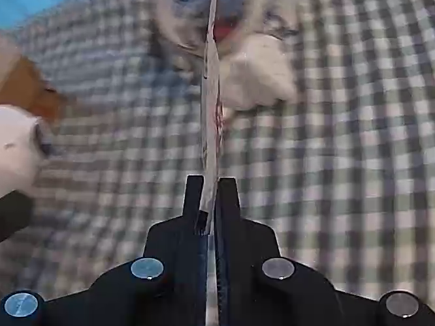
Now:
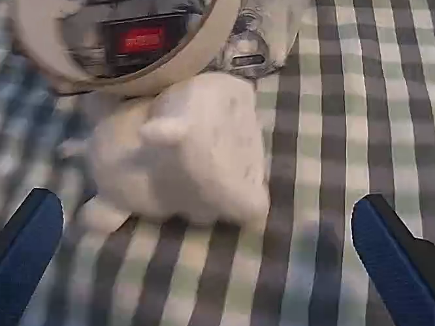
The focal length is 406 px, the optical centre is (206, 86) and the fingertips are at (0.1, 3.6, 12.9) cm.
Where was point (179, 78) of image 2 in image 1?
[242, 38]
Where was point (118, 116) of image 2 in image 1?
[217, 65]
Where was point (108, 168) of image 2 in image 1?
[220, 86]
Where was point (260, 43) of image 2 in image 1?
[281, 22]
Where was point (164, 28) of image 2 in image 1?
[230, 23]
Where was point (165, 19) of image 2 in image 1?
[229, 19]
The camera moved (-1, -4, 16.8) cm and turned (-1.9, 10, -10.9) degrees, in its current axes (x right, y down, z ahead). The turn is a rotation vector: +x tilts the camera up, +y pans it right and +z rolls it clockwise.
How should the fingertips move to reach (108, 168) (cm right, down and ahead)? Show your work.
Same point in image 1: (220, 86)
Lens distortion: small
With the camera's turn undone = (220, 86) rotated by (1.9, -10, 10.9) degrees = (150, 68)
Shift in y = 68 - 168 = -100 px
Pixels from centre = 68 - 86 = -18 px
Depth = (focal length × move down - pixels from centre × move ahead) / shift = (406 × (-4) - (-18) × 16.8) / (-100) = (-1624 - (-302.4)) / (-100) = -1321.6 / (-100) = 13.2 cm
Right of the camera ≈ -3.3 cm
Down from the camera ≈ 2.8 cm
Offset = (right, down, depth) - fingertips = (-3.3, 2.8, 13.2) - (0.1, 3.6, 12.9) = (-3.4, -0.8, 0.3) cm
If I closed now, would that point be between the fingertips? maybe
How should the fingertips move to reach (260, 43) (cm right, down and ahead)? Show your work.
Same point in image 1: (281, 22)
Lens distortion: too large to triangulate
Estimated depth ≈ 16.6 cm
Right of the camera = (x - centre x) × depth / focal length = (260 - 206) × 16.6 / 406 = 2.2 cm
Down from the camera = (y - centre y) × depth / focal length = (43 - 86) × 16.6 / 406 = -1.8 cm
Offset = (right, down, depth) - fingertips = (2.2, -1.8, 16.6) - (0.1, 3.6, 12.9) = (2.1, -5.4, 3.7) cm
If I closed now, would that point be between the fingertips? no
